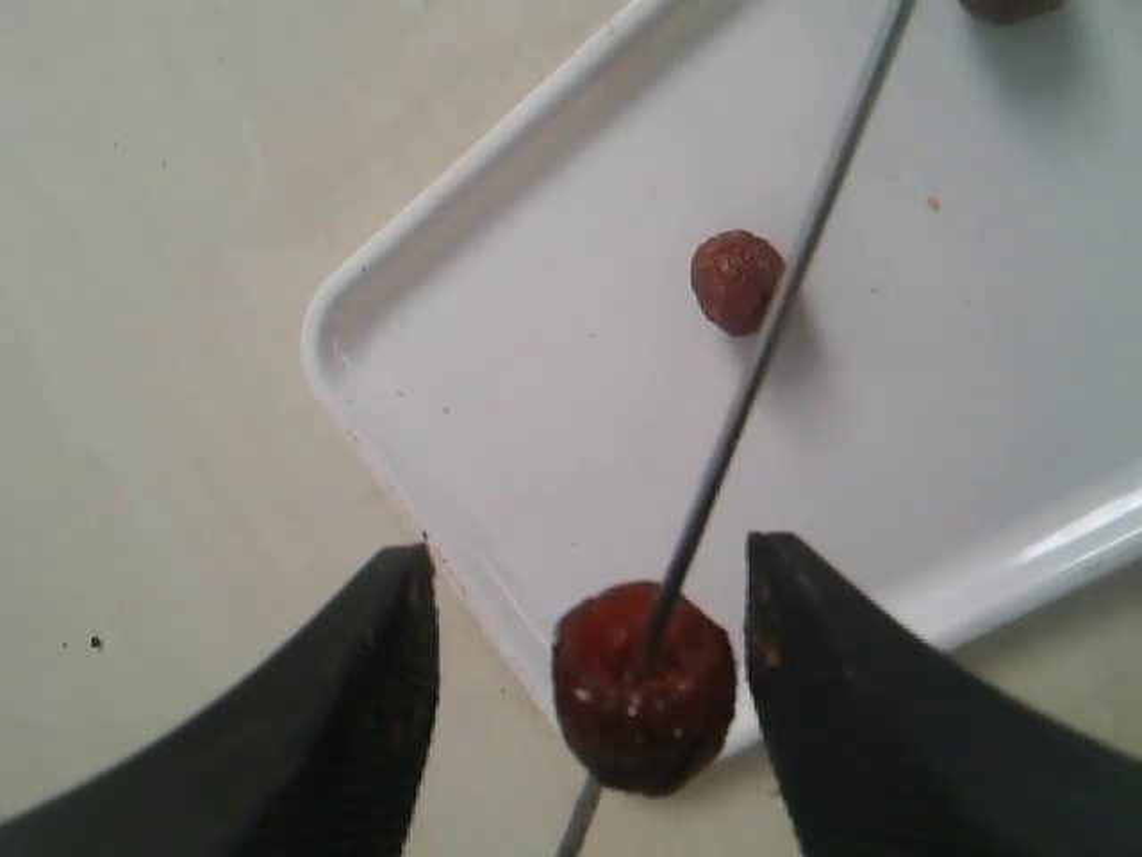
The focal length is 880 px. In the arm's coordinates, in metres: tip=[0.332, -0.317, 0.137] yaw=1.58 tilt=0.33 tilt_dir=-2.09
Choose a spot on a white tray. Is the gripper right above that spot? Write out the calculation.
White tray: pixel (518, 357)
Spot straight below the gripper: (580, 623)
Gap right in the image ≈ -0.062 m
Gap up in the image ≈ 0.012 m
Image right, in the arm's axes = (cos(yaw), sin(yaw)) = (cos(1.58), sin(1.58)) = (-0.009, 1.000)
Image up, in the arm's axes = (-sin(yaw), cos(yaw)) = (-1.000, -0.009)
Move = gap right · image right + gap up · image up = -0.062 · (-0.009, 1.000) + 0.012 · (-1.000, -0.009) = (-0.011, -0.062) m
New position = tip + move = (0.332, -0.317) + (-0.011, -0.062) = (0.321, -0.379) m
Distance to move = √((-0.011)² + (-0.062)²) = 0.063 m
Lined up (within 0.02 m)? 0.063 ≥ 0.02, so no
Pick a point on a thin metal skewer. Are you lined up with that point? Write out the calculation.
Thin metal skewer: pixel (743, 400)
Spot straight below the gripper: (580, 623)
Gap right in the image ≈ 0.008 m
Gap up in the image ≈ 0.003 m
Image right, in the arm's axes = (cos(yaw), sin(yaw)) = (cos(1.58), sin(1.58)) = (-0.009, 1.000)
Image up, in the arm's axes = (-sin(yaw), cos(yaw)) = (-1.000, -0.009)
Move = gap right · image right + gap up · image up = 0.008 · (-0.009, 1.000) + 0.003 · (-1.000, -0.009) = (-0.003, 0.008) m
New position = tip + move = (0.332, -0.317) + (-0.003, 0.008) = (0.329, -0.309) m
Distance to move = √((-0.003)² + 0.008²) = 0.009 m
Lined up (within 0.02 m)? 0.009 < 0.02, so yes
